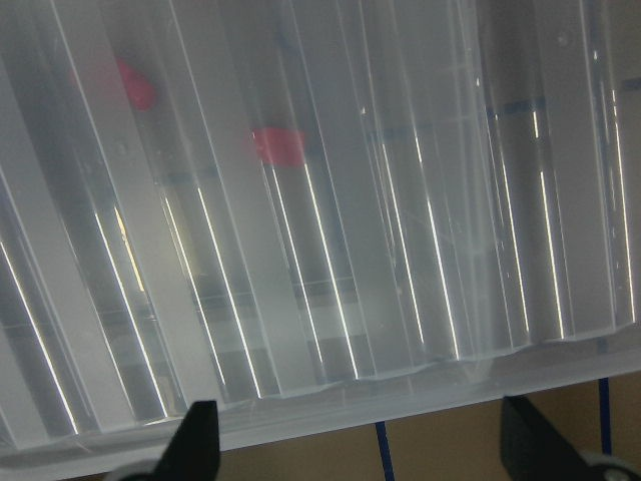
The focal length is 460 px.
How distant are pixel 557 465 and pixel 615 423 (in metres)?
0.481

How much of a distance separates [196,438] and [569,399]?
0.479 metres

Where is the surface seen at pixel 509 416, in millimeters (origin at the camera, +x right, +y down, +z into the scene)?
(55, 54, 138)

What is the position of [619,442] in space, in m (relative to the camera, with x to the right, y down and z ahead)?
(0.318, 0.223, 0.499)

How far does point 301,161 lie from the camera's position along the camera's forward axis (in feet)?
1.081

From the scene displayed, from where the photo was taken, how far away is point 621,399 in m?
0.486

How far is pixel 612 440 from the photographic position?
497 mm

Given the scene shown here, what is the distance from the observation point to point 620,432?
496 millimetres

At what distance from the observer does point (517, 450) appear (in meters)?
0.133

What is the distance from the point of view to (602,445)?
0.499m

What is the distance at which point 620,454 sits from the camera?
0.501 m

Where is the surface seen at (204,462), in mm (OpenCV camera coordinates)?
(-34, 63, 129)

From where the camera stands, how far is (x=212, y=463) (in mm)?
138

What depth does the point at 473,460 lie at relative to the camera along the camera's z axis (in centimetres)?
50.8
